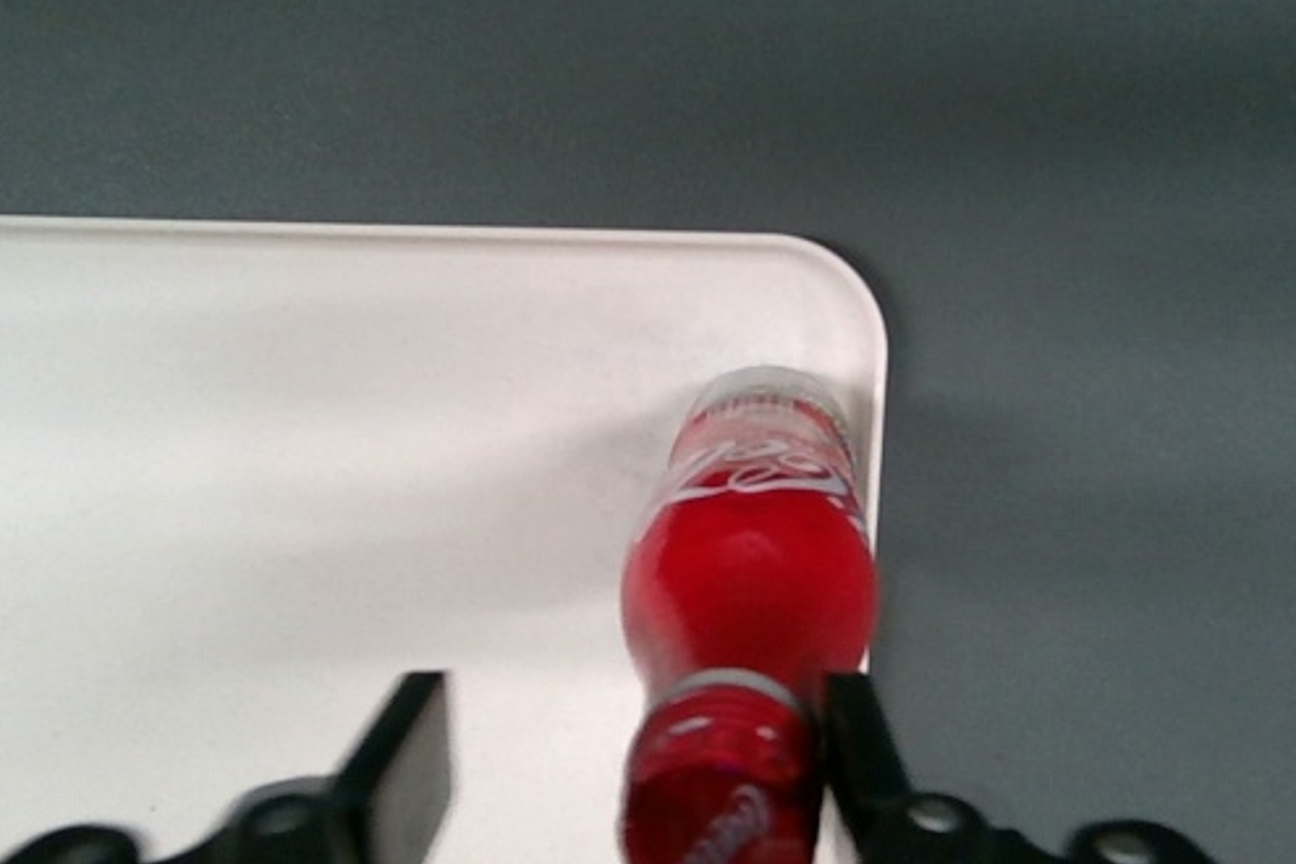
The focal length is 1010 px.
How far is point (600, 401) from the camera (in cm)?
31.0
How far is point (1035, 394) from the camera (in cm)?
30.2
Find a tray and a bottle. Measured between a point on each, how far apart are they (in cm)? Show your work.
Tray: at (187, 483), depth ≈ 32.5 cm
Bottle: at (752, 574), depth ≈ 17.6 cm
Gap across the image ≈ 17.3 cm
Depth gap = 32.5 − 17.6 = 14.9 cm
Total distance = √(gap across the image² + depth gap²) = √(17.3² + 14.9²) = 22.8 cm
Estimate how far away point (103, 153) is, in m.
0.305
